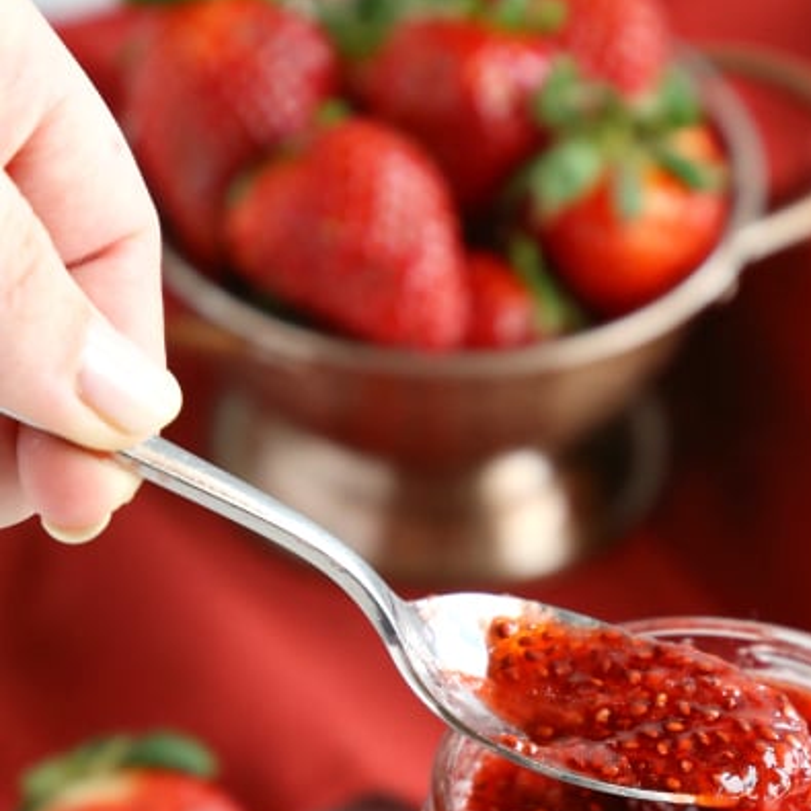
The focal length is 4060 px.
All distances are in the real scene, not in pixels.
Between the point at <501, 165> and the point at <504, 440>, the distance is two inches.
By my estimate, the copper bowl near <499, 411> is twenty-eight inches from the camera.
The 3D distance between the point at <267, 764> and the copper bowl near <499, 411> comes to three inches.
